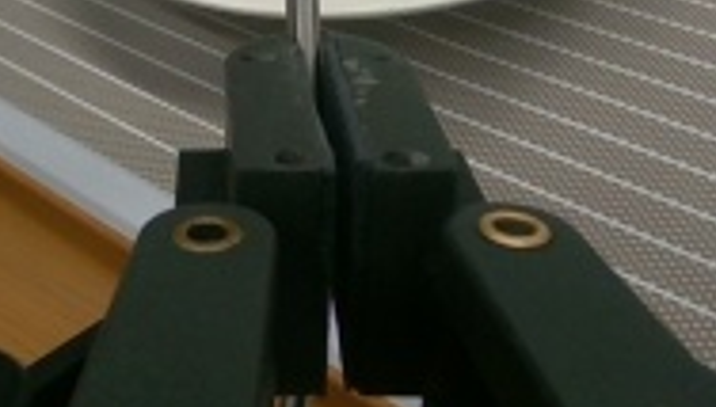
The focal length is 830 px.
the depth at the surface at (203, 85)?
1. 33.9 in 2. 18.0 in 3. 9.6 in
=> 3
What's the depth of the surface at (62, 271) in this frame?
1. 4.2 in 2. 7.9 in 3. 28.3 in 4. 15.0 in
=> 2
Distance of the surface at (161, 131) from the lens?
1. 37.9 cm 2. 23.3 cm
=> 2
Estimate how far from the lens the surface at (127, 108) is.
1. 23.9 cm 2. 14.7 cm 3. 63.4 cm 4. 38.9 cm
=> 1
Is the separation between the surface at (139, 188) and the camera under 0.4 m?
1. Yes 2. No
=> 1
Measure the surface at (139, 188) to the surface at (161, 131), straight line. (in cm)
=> 2.1 cm
